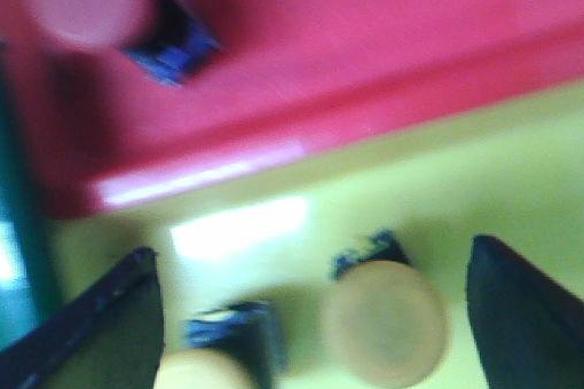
Q: Can you tell if the yellow tray at (566,173) is to the right of your hand?
A: yes
Q: Please say whether the yellow tray at (566,173) appears left or right of the yellow button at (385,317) in the photo.
A: right
Q: Direction in the image for moving the yellow tray at (566,173) to the yellow button? Answer up or down.
A: down
